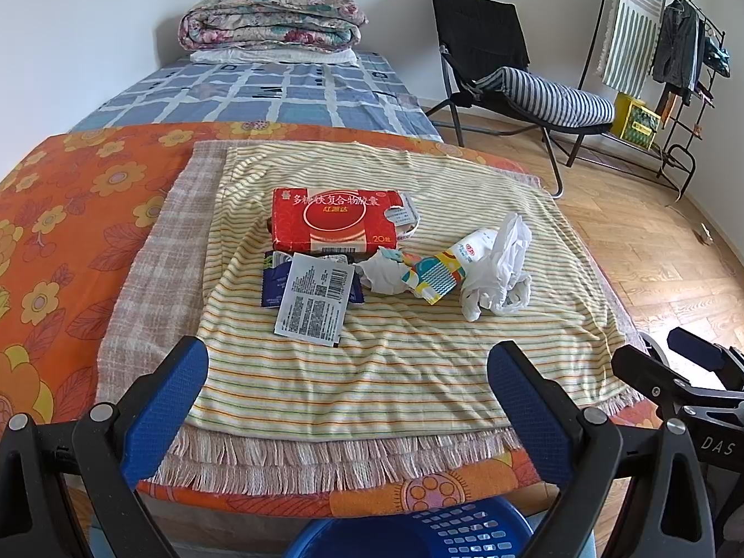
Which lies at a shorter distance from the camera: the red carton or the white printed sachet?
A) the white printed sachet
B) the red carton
A
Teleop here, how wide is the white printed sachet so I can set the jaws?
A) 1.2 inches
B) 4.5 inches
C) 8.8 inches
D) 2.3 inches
D
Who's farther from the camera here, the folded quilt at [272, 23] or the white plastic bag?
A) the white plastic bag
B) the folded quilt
B
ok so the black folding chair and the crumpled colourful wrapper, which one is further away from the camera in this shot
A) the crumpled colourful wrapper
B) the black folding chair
B
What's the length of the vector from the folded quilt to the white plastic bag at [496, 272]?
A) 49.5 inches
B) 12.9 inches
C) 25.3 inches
A
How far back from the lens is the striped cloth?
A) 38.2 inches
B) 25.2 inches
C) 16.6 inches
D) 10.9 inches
D
